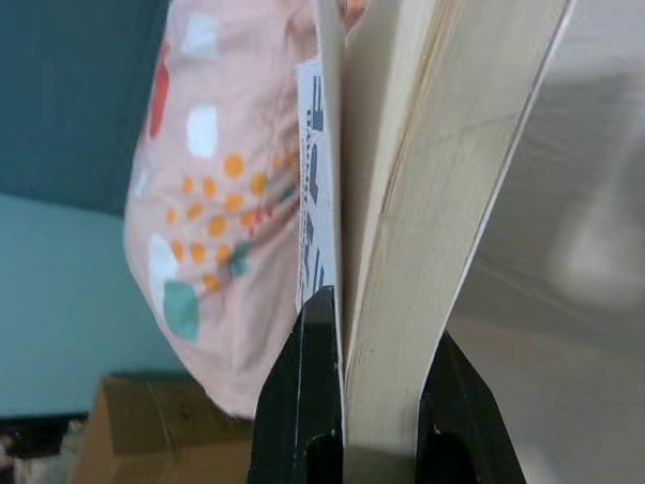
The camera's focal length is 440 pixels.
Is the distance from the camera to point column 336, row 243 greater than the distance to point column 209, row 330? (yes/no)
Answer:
no
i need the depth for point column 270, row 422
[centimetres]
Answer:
approximately 6.3 cm
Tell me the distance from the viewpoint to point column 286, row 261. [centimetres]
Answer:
approximately 34.2 cm
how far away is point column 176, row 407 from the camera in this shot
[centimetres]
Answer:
approximately 83.7 cm
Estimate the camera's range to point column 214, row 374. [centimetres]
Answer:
approximately 35.0 cm
